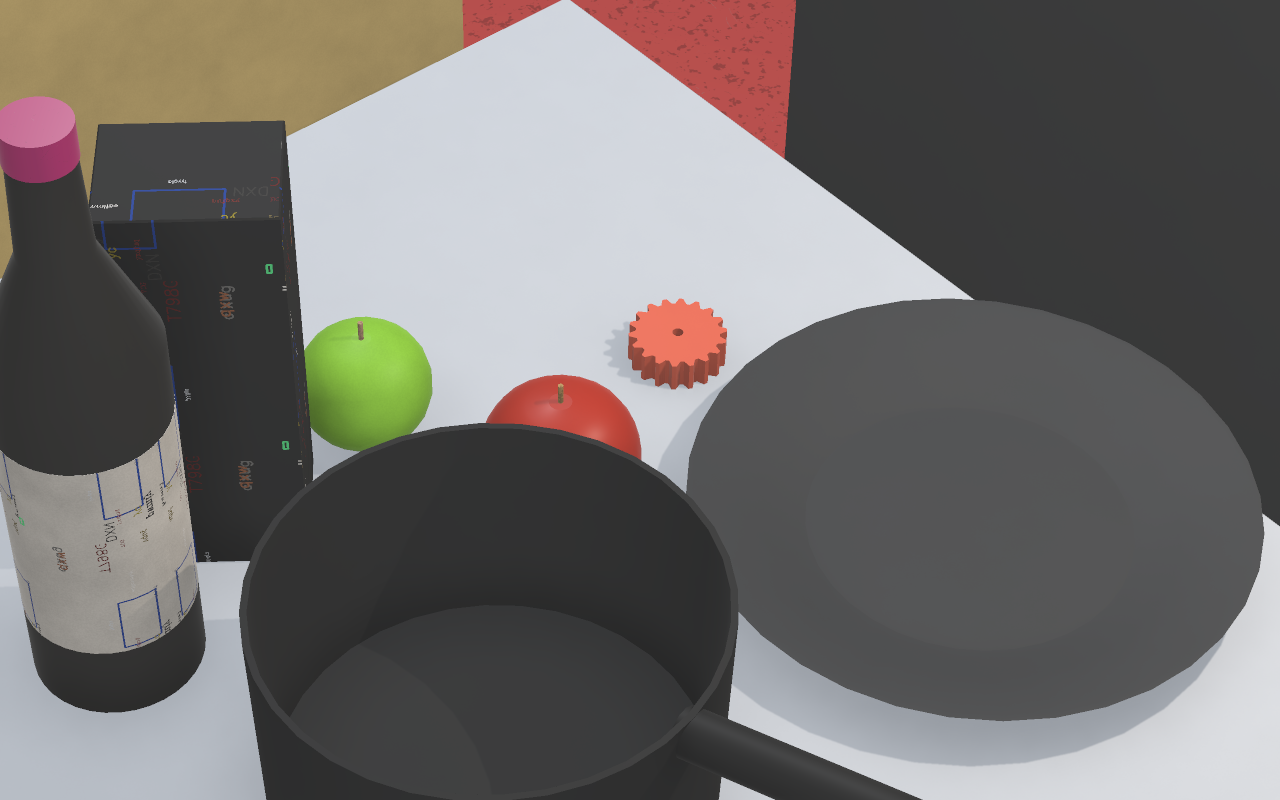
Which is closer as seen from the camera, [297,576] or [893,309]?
[297,576]

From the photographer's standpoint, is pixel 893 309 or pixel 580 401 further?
pixel 893 309

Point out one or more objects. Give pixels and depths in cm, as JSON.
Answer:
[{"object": "bottle", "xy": [88, 442], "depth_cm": 113.8}, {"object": "pot", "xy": [504, 632], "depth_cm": 128.7}]

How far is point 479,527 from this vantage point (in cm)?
126.3

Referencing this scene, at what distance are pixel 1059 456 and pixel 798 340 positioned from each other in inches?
5.41

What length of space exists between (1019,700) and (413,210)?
439 millimetres

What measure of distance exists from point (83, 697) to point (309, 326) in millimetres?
257

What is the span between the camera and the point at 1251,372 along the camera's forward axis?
162.1cm

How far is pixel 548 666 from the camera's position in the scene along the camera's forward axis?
1274mm

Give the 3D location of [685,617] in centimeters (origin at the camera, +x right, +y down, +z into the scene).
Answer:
(2.0, 9.3, 123.6)

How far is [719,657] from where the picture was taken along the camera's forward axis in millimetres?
1200

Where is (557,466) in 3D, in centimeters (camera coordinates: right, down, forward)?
(-3.5, 2.9, 123.4)

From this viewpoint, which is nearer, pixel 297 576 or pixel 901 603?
pixel 297 576

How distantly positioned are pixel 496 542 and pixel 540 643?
5.1 centimetres

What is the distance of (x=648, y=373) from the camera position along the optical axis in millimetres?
1407

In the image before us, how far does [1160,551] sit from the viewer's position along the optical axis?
4.350 feet

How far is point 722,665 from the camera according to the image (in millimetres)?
1133

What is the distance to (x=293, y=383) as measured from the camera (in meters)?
1.240
